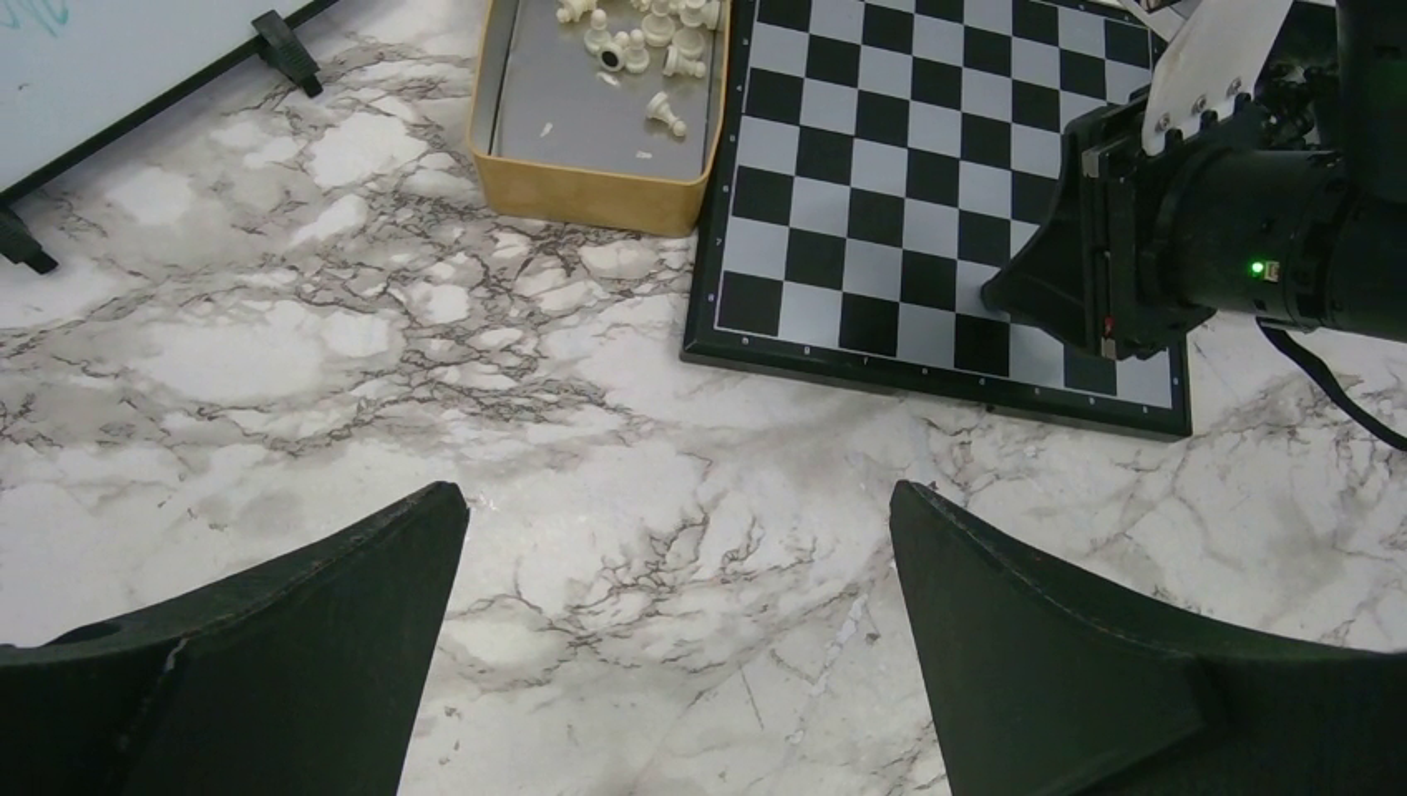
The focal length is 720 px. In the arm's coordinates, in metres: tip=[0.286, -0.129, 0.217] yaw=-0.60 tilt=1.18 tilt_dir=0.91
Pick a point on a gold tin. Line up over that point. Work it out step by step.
Gold tin: pixel (589, 186)
Where the gripper would land: (628, 574)
Offset right in the image ~ -0.027 m
Offset up in the image ~ 0.179 m
Image right, in the arm's axes = (cos(yaw), sin(yaw)) = (cos(-0.60), sin(-0.60)) = (0.825, -0.565)
Image up, in the arm's axes = (-sin(yaw), cos(yaw)) = (0.565, 0.825)
Move = offset right * image right + offset up * image up = -0.027 * (0.825, -0.565) + 0.179 * (0.565, 0.825) = (0.079, 0.163) m
New position = tip + move = (0.286, -0.129) + (0.079, 0.163) = (0.365, 0.034) m
Distance to move = sqrt(0.079**2 + 0.163**2) = 0.181 m
Lined up before moving (within 0.02 m)? 0.181 >= 0.02, so no
